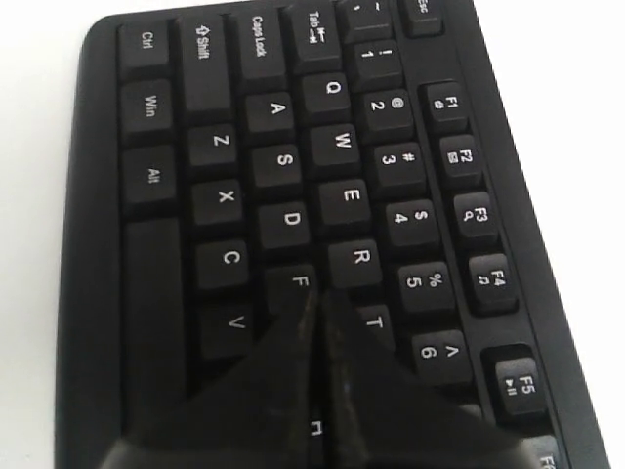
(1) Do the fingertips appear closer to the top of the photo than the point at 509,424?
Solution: Yes.
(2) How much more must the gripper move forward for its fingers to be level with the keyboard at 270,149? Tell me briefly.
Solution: About 0.05 metres along the axis.
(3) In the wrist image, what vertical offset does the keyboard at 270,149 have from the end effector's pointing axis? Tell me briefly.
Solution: Should be 0.04 metres up.
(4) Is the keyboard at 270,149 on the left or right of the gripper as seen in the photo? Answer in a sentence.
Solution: The answer is left.
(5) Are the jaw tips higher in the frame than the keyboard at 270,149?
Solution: No.
